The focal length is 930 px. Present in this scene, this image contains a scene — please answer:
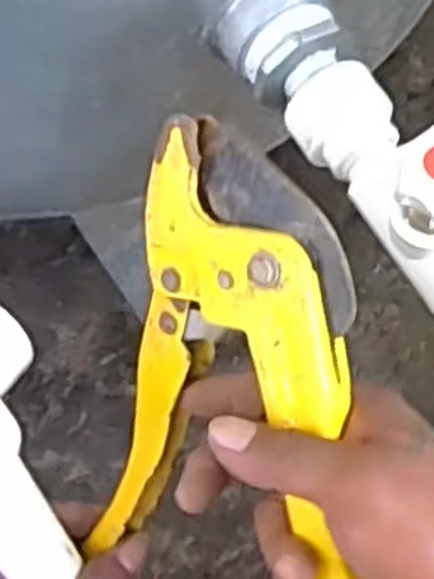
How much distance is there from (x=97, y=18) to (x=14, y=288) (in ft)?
1.448

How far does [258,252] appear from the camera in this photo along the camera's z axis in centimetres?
34.9

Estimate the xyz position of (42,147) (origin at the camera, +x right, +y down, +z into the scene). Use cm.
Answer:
(-11.2, -9.2, 63.7)

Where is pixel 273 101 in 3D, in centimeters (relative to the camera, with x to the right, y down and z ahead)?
(3.4, -10.9, 55.5)

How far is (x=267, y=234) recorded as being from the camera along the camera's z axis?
1.159ft

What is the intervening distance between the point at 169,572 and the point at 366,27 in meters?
0.492

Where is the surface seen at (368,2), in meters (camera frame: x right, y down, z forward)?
(0.105, -0.196, 0.646)

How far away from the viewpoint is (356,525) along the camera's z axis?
32.1 centimetres

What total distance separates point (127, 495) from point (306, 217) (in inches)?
6.43

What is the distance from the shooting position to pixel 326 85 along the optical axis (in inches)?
21.11

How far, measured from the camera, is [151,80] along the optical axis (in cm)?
59.2

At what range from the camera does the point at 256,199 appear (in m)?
0.360

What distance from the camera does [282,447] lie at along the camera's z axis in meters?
0.339

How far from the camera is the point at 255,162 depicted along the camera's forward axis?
0.357 meters

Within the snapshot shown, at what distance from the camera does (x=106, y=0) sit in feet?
1.675
